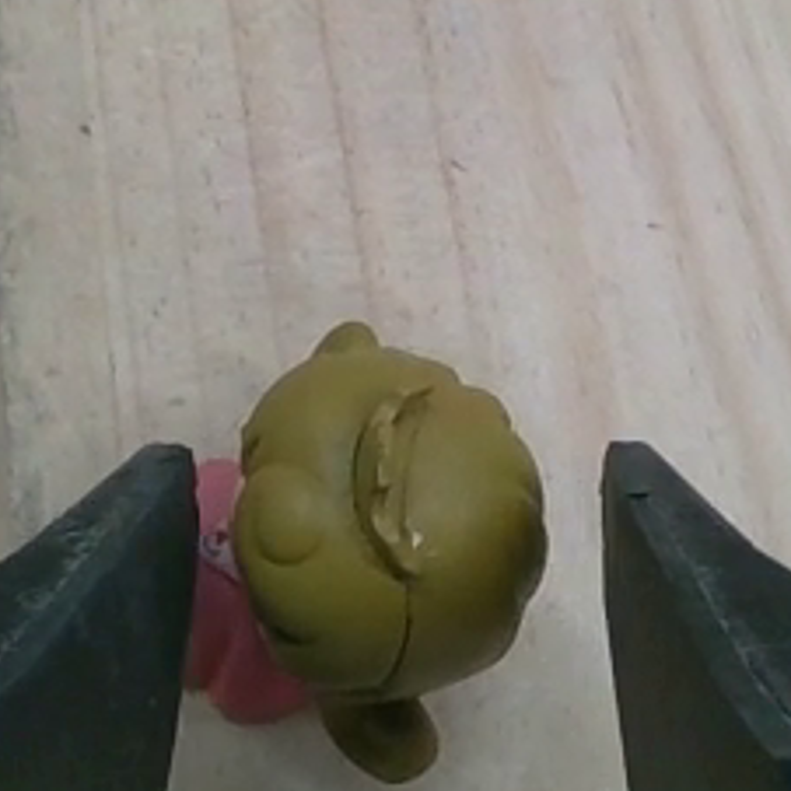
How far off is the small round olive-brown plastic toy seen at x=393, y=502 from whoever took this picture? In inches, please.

That's 5.0 inches.

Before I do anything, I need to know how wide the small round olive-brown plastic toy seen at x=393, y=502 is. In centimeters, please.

Looks like 3.2 centimeters.

